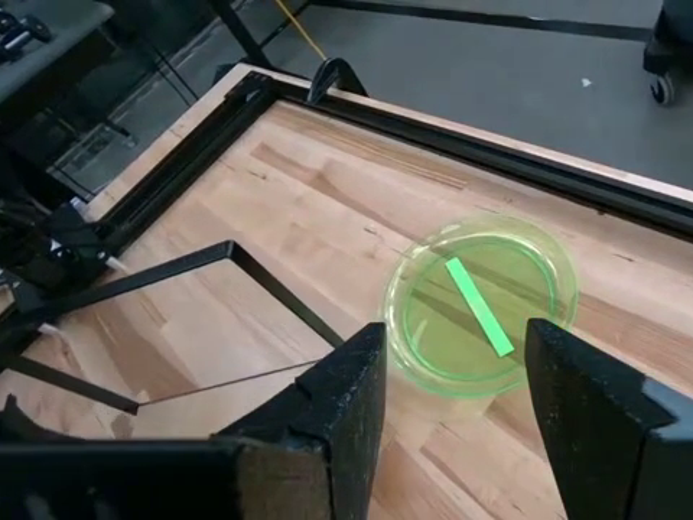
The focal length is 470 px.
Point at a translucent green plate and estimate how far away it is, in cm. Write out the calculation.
Position in the image: (514, 260)
Edge pixels: (411, 379), (539, 230)
Span in pixels = √((539 − 411)² + (379 − 230)²) = 196 px
Actual span ≈ 15.9 cm
Distance = focal length × actual span / span in pixels = 470 × 15.9 / 196 = 38.1 cm
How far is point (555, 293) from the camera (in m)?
0.35
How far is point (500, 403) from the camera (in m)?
0.32
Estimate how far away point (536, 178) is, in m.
0.41
